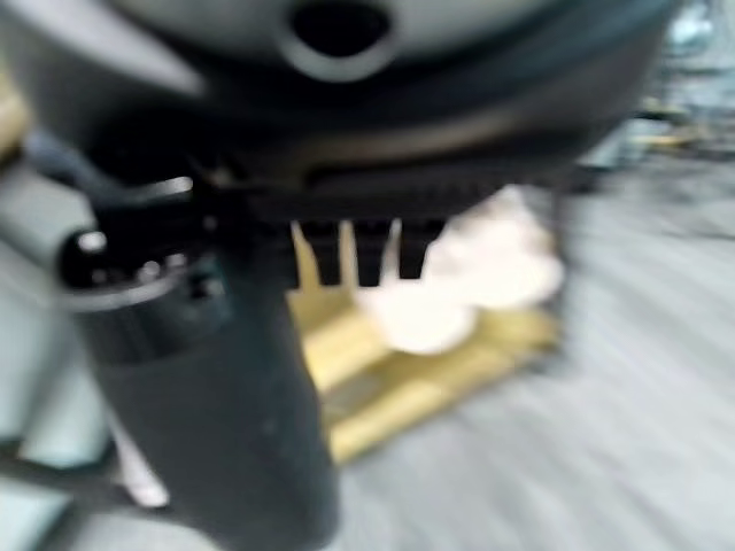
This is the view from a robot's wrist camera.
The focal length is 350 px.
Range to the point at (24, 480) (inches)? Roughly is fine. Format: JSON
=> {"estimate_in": 12}
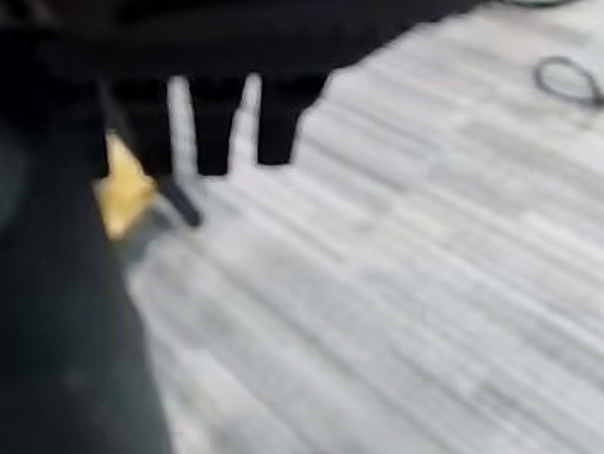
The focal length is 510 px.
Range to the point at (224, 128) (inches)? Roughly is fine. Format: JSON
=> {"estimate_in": 4}
